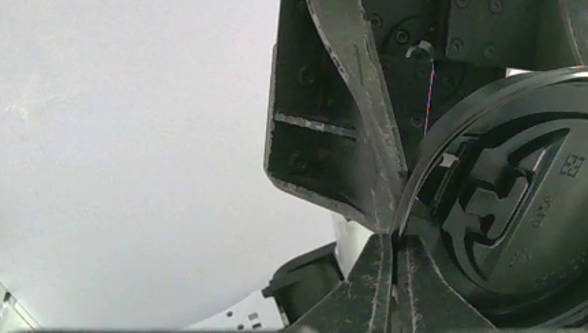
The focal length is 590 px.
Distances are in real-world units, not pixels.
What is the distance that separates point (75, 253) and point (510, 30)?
75.3 centimetres

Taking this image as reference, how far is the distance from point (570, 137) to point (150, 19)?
2.134ft

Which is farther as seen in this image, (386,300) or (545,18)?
(545,18)

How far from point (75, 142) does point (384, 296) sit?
73.9 centimetres

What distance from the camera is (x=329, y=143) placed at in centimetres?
20.2

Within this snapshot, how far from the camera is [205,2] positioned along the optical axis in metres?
0.729

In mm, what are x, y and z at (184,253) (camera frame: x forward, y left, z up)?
(887, 151, -124)

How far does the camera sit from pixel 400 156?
15.3cm

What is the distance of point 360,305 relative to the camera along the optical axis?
9.4 centimetres

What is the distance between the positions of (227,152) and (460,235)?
0.683m

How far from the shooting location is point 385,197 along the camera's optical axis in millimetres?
153

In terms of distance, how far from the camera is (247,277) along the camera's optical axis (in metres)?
0.929

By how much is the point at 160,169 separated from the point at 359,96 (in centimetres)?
68.1

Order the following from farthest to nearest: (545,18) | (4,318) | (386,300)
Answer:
1. (4,318)
2. (545,18)
3. (386,300)

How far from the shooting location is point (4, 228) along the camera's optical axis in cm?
82.0

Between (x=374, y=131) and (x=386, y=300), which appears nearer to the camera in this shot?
(x=386, y=300)

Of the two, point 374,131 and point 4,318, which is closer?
point 374,131

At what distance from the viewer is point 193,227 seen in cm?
86.9

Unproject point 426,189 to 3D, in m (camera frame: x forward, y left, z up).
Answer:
(0.148, -0.034, -0.006)

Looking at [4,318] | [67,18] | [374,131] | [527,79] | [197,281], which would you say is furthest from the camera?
[197,281]

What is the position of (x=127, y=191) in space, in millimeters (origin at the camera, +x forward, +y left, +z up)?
(826, 212, -33)

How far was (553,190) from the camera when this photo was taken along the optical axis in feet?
0.503

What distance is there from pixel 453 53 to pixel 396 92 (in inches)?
1.07
